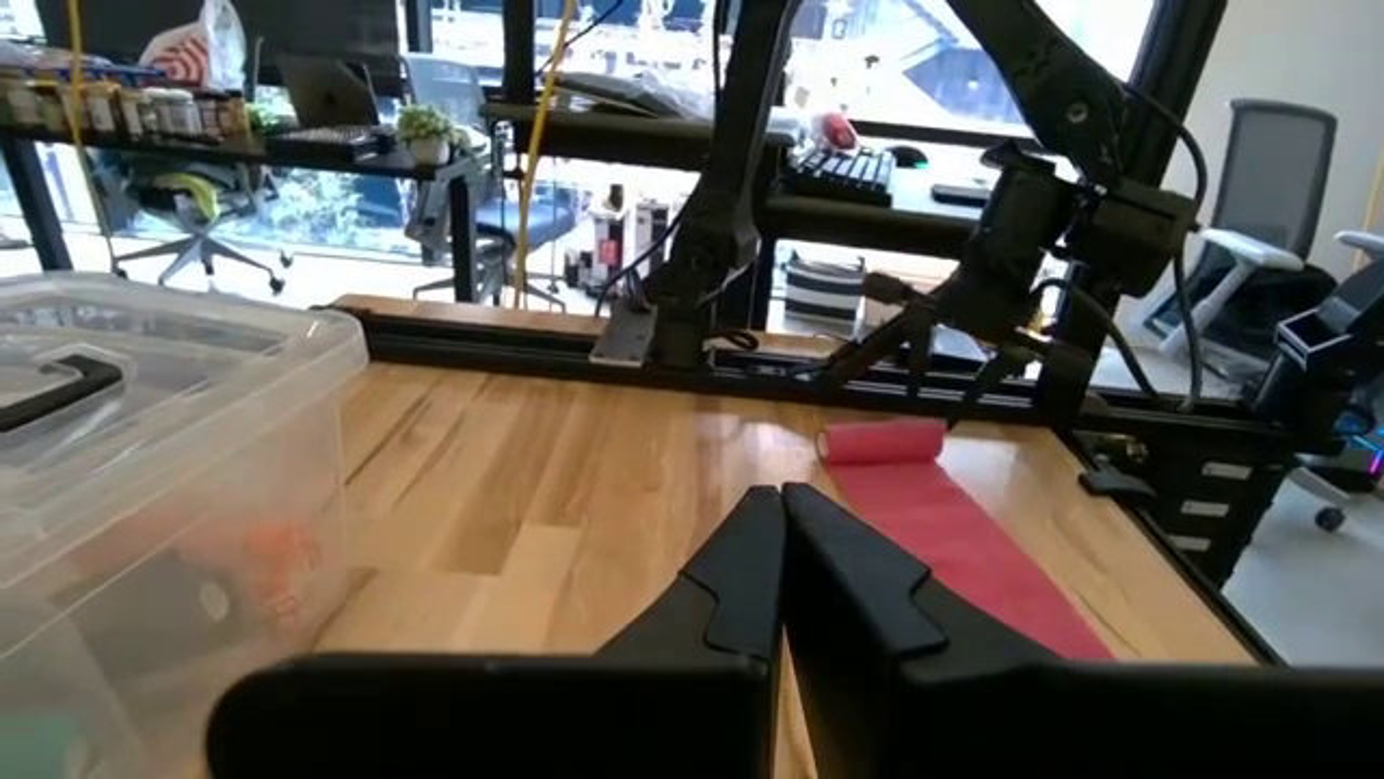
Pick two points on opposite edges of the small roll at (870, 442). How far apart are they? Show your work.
Real size ≈ 11.0 cm
Edges: (818, 445), (941, 440)
Size in pixels = √((941 - 818)² + (445 - 440)²) = 123 px
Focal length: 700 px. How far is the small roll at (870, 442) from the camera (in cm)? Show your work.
Depth = focal length · real size / size in pixels = 700 · 11.0 / 123 = 62.6 cm
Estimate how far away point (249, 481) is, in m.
0.31
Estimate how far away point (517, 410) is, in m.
0.62
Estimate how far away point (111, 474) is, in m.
0.23
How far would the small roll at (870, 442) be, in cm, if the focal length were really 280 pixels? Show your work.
Depth = focal length · real size / size in pixels = 280 · 11.0 / 123 = 25.0 cm
